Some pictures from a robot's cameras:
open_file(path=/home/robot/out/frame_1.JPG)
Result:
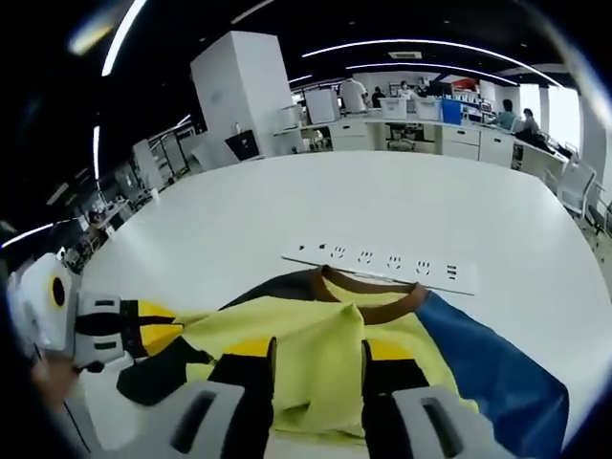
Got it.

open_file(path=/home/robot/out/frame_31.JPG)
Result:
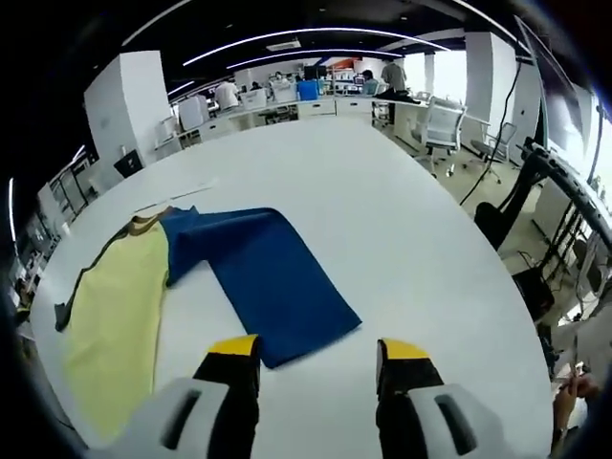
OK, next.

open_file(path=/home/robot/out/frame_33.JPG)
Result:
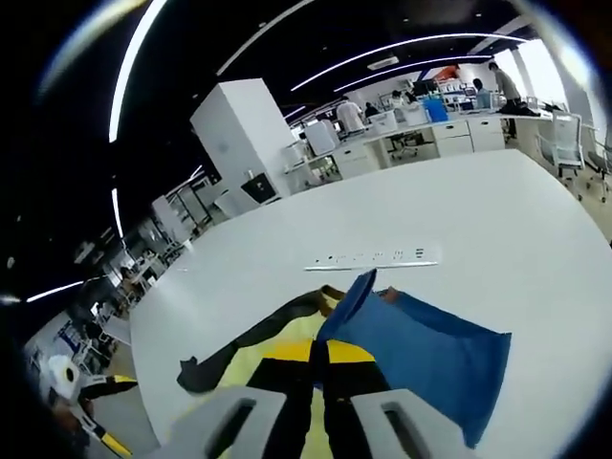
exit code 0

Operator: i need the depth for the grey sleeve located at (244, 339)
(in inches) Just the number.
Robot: 13.1
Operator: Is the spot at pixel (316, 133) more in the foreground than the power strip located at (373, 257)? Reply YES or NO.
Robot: NO
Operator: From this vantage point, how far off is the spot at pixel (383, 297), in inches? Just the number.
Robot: 11.5
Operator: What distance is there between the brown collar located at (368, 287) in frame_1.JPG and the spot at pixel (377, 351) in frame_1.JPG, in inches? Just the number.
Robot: 6.2
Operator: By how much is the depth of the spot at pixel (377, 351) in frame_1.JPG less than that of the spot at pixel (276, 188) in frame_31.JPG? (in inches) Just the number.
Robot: 9.9
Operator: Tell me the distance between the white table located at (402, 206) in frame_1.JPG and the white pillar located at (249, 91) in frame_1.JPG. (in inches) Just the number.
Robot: 100.5
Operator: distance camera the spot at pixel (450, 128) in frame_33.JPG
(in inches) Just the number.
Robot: 53.9
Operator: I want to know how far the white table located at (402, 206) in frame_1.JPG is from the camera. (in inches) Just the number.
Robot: 14.7
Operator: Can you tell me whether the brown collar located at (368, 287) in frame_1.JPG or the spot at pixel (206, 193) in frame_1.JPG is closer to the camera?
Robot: brown collar located at (368, 287) in frame_1.JPG
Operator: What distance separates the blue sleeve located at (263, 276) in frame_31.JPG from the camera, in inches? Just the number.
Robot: 8.0
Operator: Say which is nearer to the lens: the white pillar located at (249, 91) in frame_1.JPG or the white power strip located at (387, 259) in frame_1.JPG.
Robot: white power strip
